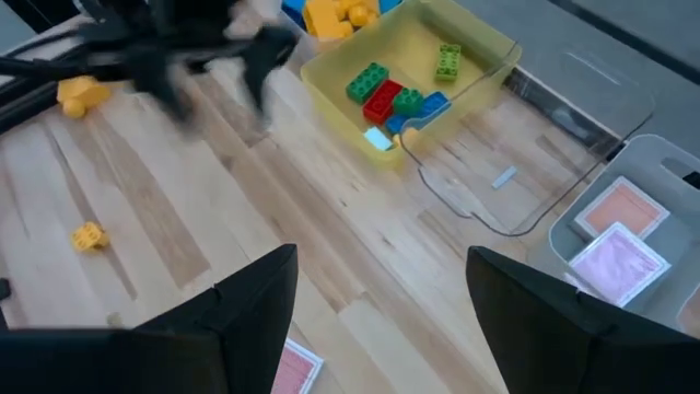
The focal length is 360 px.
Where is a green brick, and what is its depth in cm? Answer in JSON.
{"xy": [373, 76], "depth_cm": 53.0}
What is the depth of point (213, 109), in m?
0.552
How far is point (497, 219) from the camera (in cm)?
45.0
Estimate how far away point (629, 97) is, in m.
0.412
